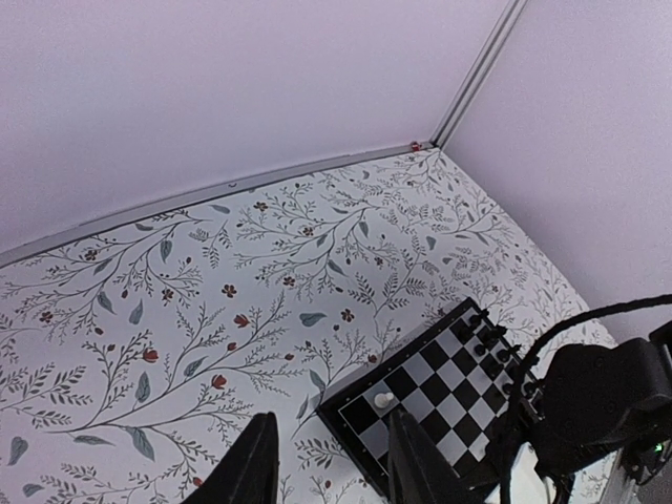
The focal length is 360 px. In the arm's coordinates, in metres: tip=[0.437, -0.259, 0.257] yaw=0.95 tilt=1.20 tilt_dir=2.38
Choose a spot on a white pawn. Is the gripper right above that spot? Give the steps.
White pawn: at (381, 401)
Spot straight below the gripper: (244, 480)
Error right in the picture ≈ 0.130 m
Error up in the picture ≈ 0.088 m
Picture right, in the arm's axes = (cos(yaw), sin(yaw)) = (cos(0.95), sin(0.95)) = (0.582, 0.813)
Picture up, in the arm's axes = (-sin(yaw), cos(yaw)) = (-0.813, 0.582)
Move = error right × picture right + error up × picture up = 0.130 × (0.582, 0.813) + 0.088 × (-0.813, 0.582) = (0.004, 0.157) m
New position = tip + move = (0.437, -0.259) + (0.004, 0.157) = (0.441, -0.102) m
Distance to move = √(0.004² + 0.157²) = 0.157 m
Lined up (within 0.02 m)? 0.157 ≥ 0.02, so no
